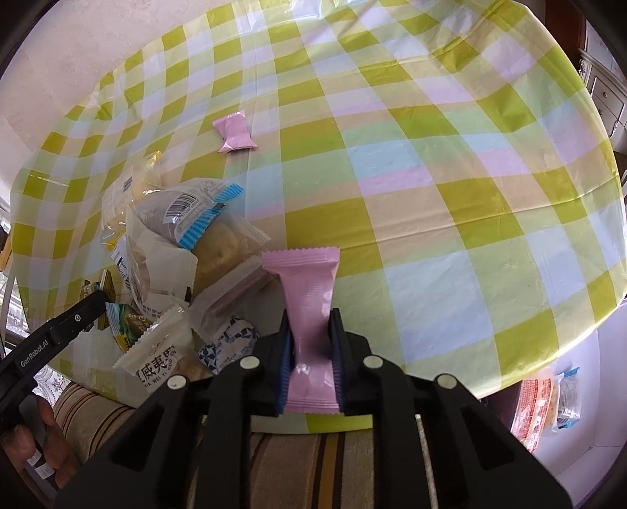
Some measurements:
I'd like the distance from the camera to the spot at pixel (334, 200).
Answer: about 6.6 inches
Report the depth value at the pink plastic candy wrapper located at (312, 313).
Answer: about 4.3 inches
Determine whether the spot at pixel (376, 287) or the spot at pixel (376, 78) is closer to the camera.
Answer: the spot at pixel (376, 287)
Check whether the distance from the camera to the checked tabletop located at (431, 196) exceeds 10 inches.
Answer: nope
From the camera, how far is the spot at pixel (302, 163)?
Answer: about 7.5 inches
